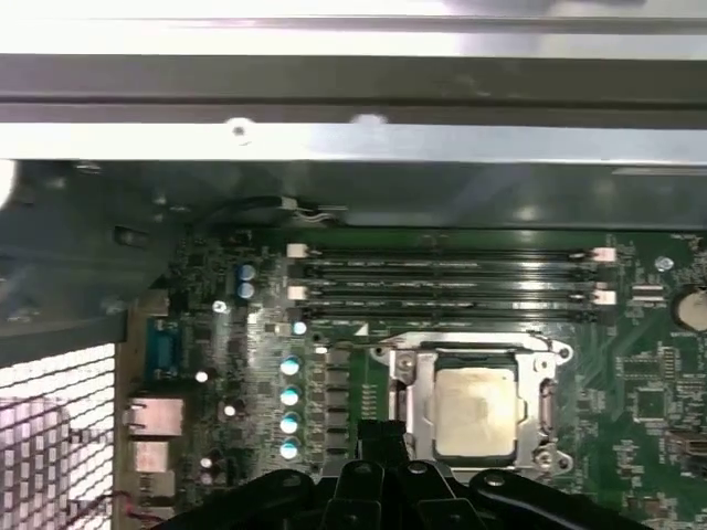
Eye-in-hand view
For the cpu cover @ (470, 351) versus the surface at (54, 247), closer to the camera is the surface at (54, 247).
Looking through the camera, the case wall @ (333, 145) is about 7.8 cm away.
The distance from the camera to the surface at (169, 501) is 20.7 cm.
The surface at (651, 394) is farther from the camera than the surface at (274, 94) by 14.5 cm.
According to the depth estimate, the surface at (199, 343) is 22.4 cm from the camera.
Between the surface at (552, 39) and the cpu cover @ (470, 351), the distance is 18.8 cm.
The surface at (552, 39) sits 25.4 cm from the camera.
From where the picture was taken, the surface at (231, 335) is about 22.4 cm away.
